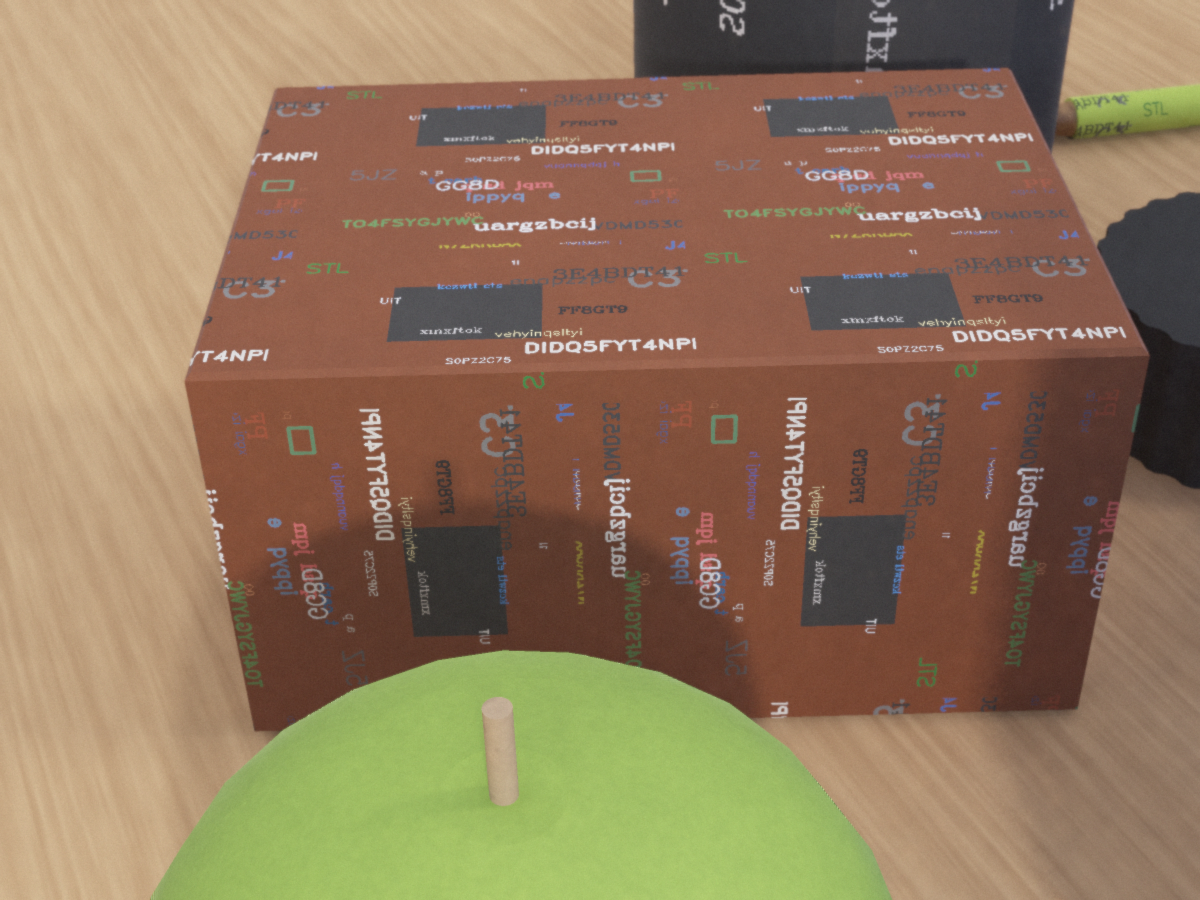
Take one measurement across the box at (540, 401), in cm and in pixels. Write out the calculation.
Actual size ≈ 11.7 cm
Edge pixels: (190, 411), (1142, 386)
Size in pixels = √((1142 - 190)² + (411 - 386)²) = 952 px
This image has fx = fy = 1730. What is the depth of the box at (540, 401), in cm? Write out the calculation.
Depth = focal length × actual size / size in pixels = 1730 × 11.7 / 952 = 21.3 cm
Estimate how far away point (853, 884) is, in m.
0.152
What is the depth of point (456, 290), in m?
0.224
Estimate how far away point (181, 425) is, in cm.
30.8
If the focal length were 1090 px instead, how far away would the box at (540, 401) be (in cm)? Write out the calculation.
Depth = focal length × actual size / size in pixels = 1090 × 11.7 / 952 = 13.4 cm
